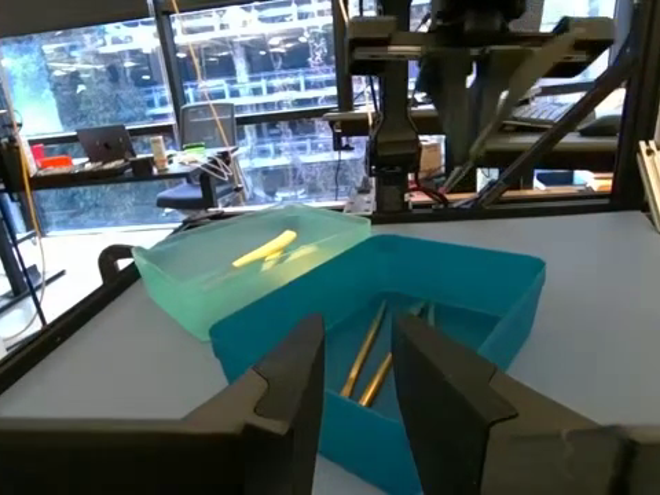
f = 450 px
depth to the point at x=514, y=326 (cm) ... 33.9
lens-to-point at x=598, y=377 distance (cm) ... 35.0
the point at x=645, y=344 depth estimate (cm) ... 38.6
the point at x=129, y=121 distance from lens (cm) ... 346.8
the point at x=483, y=175 depth from viewpoint (cm) ... 109.6
